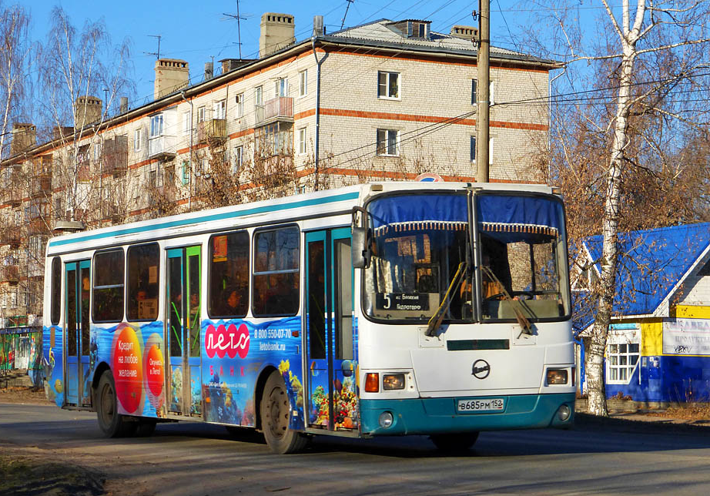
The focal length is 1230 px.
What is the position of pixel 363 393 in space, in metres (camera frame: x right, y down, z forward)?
(0.09, 1.54, 13.02)

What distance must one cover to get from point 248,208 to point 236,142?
47.5 m

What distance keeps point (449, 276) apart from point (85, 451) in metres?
6.13

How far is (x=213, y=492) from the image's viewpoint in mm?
11587

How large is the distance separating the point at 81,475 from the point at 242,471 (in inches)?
66.2

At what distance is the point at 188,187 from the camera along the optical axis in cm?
4678

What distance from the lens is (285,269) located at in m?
14.8

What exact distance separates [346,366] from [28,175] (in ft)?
137

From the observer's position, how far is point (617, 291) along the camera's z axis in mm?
31327

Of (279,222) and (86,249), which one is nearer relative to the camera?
(279,222)

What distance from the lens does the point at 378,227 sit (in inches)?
518

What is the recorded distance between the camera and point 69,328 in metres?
20.6

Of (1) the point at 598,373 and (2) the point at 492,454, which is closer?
(2) the point at 492,454

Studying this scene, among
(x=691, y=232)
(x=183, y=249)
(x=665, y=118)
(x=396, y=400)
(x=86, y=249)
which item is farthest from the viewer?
(x=691, y=232)

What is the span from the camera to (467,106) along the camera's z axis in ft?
202

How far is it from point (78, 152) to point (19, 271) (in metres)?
7.56

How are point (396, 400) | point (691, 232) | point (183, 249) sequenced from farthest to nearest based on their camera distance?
1. point (691, 232)
2. point (183, 249)
3. point (396, 400)

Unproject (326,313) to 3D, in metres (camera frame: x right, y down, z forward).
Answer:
(-0.33, 0.73, 13.91)

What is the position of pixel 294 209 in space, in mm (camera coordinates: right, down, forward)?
(-719, -463, 14658)

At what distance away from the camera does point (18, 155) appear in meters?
52.7

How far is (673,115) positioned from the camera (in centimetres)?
2695

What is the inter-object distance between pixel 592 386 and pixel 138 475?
55.9 feet

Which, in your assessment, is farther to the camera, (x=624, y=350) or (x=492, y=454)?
(x=624, y=350)
